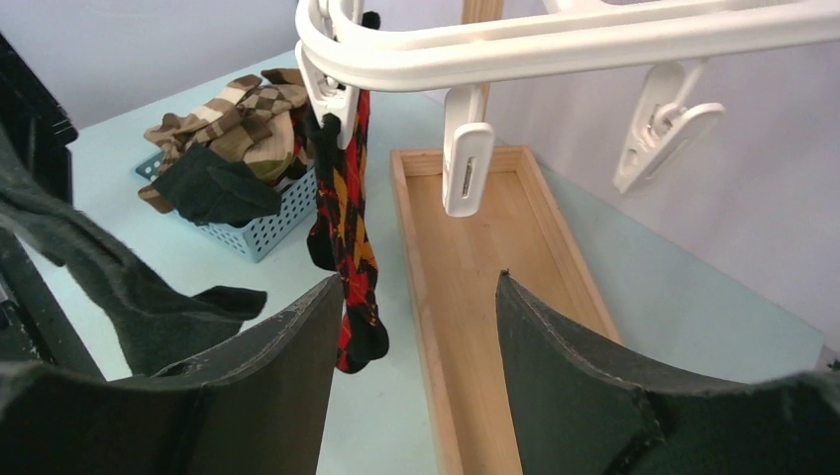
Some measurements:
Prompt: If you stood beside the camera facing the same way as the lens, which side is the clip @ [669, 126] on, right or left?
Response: right

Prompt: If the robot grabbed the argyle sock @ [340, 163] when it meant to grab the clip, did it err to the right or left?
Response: left

